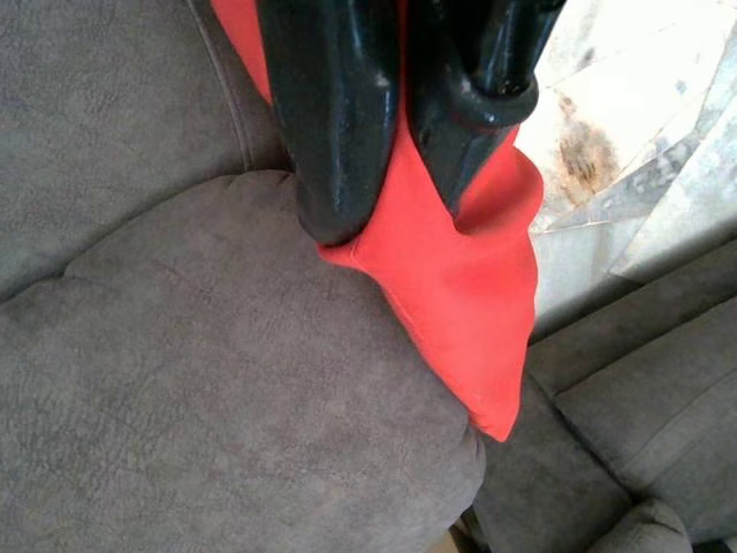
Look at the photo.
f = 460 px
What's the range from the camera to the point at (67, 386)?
20.7 cm.
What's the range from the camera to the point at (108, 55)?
22.0 cm.
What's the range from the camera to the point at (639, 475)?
72.6 cm.
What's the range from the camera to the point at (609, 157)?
88.2 cm.
